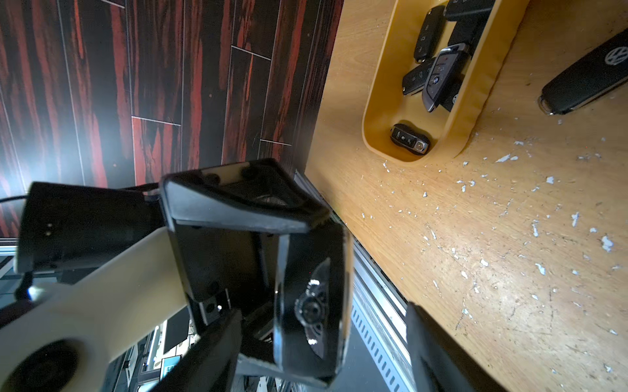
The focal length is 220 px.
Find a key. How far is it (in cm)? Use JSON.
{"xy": [452, 57], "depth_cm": 28.0}
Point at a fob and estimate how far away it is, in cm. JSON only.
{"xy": [559, 100], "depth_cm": 20.0}
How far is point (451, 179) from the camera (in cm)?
30.0
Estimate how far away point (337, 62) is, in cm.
60.7
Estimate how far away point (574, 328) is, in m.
0.193
